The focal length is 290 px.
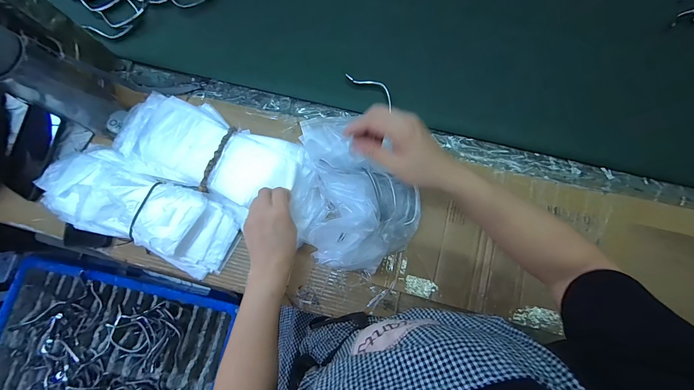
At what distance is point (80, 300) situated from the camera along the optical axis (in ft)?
2.288

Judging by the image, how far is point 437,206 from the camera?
19.24 inches

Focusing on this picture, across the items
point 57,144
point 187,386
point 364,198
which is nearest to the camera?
point 364,198

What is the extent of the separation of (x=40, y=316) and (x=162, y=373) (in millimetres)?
315

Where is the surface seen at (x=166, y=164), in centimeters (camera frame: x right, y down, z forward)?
(-29.3, -5.0, 47.5)

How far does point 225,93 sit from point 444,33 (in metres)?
0.434

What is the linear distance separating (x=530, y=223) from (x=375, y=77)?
1.472 feet

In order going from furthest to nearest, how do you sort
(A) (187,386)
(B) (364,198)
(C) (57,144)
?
(A) (187,386) → (C) (57,144) → (B) (364,198)

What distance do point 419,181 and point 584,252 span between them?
0.674ft

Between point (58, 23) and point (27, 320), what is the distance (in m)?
0.669

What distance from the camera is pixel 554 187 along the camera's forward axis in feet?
1.579

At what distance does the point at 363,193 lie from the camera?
431 millimetres

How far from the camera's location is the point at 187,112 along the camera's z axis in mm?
482

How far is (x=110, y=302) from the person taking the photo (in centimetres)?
70.5

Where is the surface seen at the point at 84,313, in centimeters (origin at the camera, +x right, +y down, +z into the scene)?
(-61.6, 27.9, 68.9)

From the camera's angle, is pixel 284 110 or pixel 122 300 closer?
pixel 284 110

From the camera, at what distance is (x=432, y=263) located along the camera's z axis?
48.2cm

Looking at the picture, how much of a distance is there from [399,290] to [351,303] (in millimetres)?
81

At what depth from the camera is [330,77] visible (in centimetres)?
67.9

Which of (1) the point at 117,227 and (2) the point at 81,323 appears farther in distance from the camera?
(2) the point at 81,323

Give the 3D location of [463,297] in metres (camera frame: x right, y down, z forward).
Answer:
(0.188, 0.164, 0.471)

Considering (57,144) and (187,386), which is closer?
(57,144)

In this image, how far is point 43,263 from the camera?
0.699m
